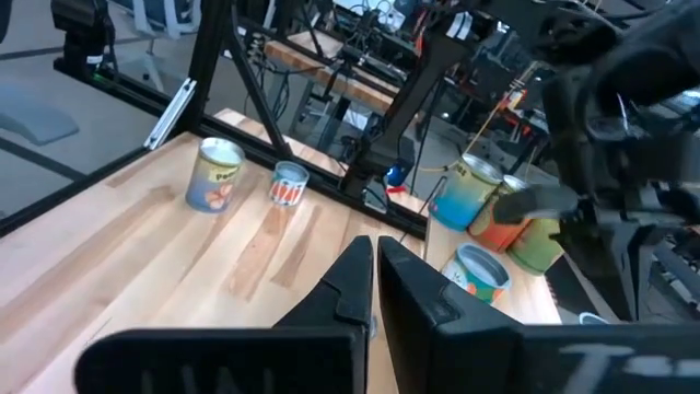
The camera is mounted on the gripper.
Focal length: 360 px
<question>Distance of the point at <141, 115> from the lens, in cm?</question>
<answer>70.0cm</answer>
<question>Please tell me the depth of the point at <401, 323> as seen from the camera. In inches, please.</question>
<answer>3.0in</answer>
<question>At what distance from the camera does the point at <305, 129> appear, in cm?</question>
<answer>269.8cm</answer>
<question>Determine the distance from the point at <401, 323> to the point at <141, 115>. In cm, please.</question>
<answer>77.3cm</answer>
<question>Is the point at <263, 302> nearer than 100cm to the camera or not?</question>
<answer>Yes</answer>
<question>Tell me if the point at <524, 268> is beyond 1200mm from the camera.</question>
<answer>No</answer>
